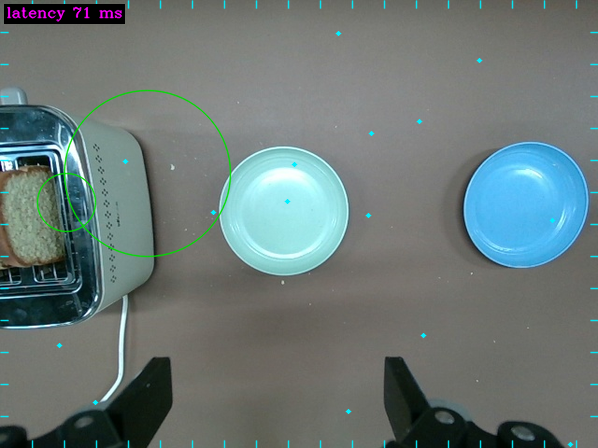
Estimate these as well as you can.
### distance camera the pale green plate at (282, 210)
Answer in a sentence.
Relative to the camera, the pale green plate at (282, 210) sits at a depth of 57.0 centimeters.

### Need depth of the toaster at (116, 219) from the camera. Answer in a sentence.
The z-distance from the camera to the toaster at (116, 219) is 44.9 centimeters.

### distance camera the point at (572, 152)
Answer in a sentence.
The depth of the point at (572, 152) is 57.0 centimeters.

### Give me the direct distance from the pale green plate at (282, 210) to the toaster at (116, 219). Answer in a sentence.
The segment joining the pale green plate at (282, 210) and the toaster at (116, 219) has a length of 23.5 centimeters.

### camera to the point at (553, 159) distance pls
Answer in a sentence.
The camera is separated from the point at (553, 159) by 55.7 centimeters.

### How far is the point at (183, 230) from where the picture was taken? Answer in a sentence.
The point at (183, 230) sits 57.8 centimeters from the camera.

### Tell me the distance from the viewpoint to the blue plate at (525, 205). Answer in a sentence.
The camera's distance to the blue plate at (525, 205) comes out to 57.1 centimeters.

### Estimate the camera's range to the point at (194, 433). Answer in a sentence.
Relative to the camera, the point at (194, 433) sits at a depth of 62.2 centimeters.

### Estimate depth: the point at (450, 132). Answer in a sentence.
In this image, the depth of the point at (450, 132) is roughly 56.6 centimeters.

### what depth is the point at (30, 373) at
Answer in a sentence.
The point at (30, 373) sits 60.1 centimeters from the camera.

